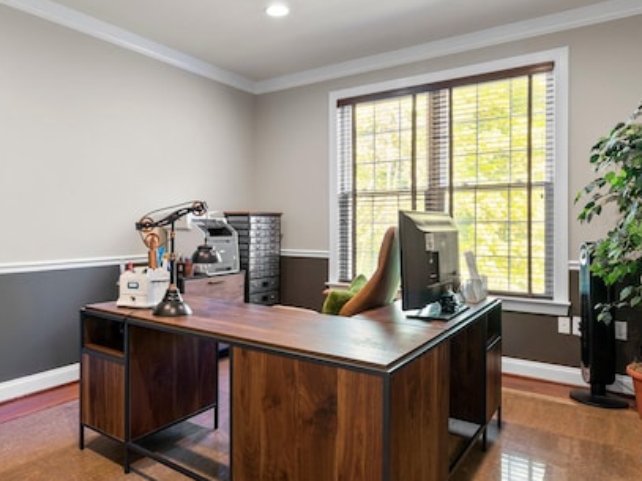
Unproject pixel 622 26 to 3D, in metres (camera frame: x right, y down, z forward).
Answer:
(2.07, -1.51, 3.60)

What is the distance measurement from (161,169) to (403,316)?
8.85 feet

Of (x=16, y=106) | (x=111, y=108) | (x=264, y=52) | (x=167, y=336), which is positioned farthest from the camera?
(x=264, y=52)

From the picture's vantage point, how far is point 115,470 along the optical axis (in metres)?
2.27

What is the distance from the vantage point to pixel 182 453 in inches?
97.2

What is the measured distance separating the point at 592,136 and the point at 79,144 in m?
3.77

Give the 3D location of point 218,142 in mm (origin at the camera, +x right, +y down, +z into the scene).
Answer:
(-1066, -1005, 4744)

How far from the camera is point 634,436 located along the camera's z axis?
300cm

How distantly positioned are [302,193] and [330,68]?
1261 mm

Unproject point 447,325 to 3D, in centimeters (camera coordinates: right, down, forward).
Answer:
(53, 37, 217)

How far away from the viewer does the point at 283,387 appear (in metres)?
1.75

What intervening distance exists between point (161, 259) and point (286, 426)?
120 cm

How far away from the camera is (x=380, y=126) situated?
4531 millimetres

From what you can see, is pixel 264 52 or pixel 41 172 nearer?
pixel 41 172

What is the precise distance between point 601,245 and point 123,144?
348 cm

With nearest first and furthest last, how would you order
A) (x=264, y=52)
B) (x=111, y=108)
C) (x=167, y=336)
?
(x=167, y=336)
(x=111, y=108)
(x=264, y=52)

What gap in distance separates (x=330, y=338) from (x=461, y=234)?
2564mm

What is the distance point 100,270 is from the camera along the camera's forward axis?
141 inches

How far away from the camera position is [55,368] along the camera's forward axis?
3311 mm

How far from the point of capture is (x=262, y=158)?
518 centimetres

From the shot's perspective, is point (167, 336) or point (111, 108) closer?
point (167, 336)

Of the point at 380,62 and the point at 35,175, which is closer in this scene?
the point at 35,175

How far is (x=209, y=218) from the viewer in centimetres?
430
